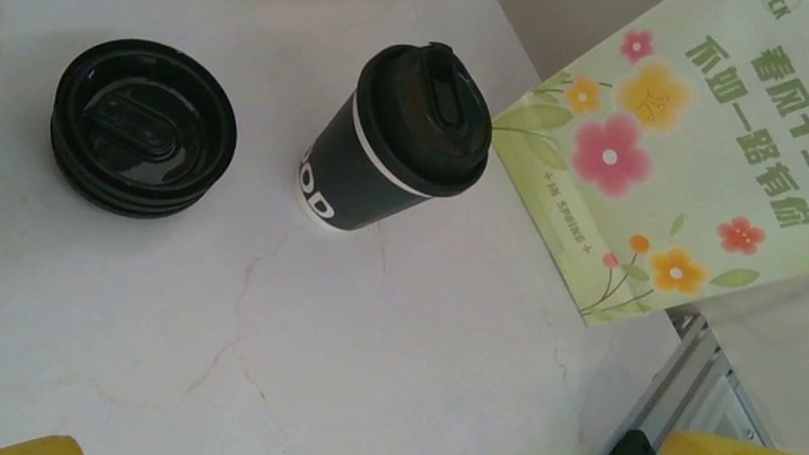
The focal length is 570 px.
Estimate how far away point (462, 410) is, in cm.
40.8
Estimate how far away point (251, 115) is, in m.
0.386
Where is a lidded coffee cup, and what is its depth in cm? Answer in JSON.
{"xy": [397, 139], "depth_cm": 29.2}
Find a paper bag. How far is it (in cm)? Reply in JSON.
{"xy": [665, 151], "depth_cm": 41.8}
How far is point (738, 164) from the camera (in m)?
0.385
